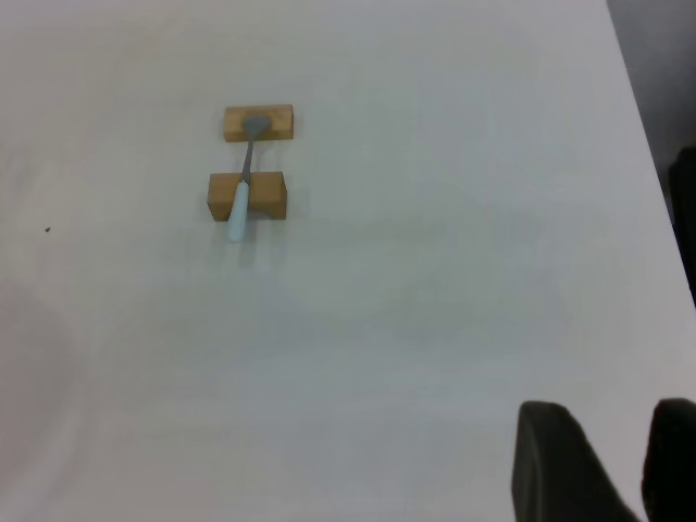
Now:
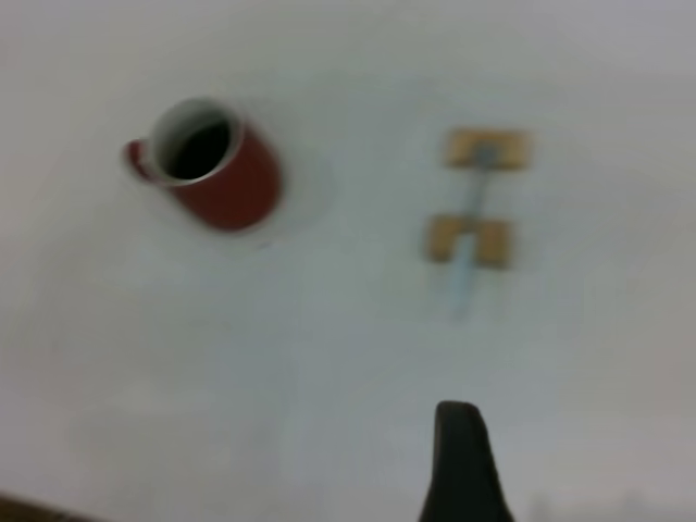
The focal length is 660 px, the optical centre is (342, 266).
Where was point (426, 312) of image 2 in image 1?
[216, 256]
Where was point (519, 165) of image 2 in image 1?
[286, 133]
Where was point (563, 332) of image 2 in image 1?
[336, 254]
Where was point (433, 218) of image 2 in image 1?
[215, 179]
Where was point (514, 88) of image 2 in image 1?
[275, 76]
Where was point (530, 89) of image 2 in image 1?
[287, 76]
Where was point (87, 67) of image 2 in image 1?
out of view
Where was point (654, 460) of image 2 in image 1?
[419, 338]
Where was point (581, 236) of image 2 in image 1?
[341, 180]
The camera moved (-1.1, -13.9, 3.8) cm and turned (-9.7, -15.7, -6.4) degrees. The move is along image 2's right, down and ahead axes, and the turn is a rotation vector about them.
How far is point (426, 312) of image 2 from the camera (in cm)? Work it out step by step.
Same point in image 1: (216, 256)
Lens distortion: small
Corrected for the turn = (216, 256) rotated by (9.7, 15.7, 6.4) degrees = (406, 139)
Parallax in y = 139 - 312 = -173 px
Pixels from centre = 139 - 266 = -127 px
Depth = (focal length × move down - pixels from centre × move ahead) / parallax = (660 × (-13.9) - (-127) × 3.8) / (-173) = (-9174 - (-482.6)) / (-173) = -8691.4 / (-173) = 50.2 cm
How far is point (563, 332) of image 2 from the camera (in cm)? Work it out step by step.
Same point in image 1: (336, 254)
Lens distortion: small
Corrected for the turn = (336, 254) rotated by (9.7, 15.7, 6.4) degrees = (531, 148)
Parallax in y = 148 - 332 = -184 px
Pixels from centre = 148 - 266 = -118 px
Depth = (focal length × move down - pixels from centre × move ahead) / parallax = (660 × (-13.9) - (-118) × 3.8) / (-184) = (-9174 - (-448.4)) / (-184) = -8725.6 / (-184) = 47.4 cm
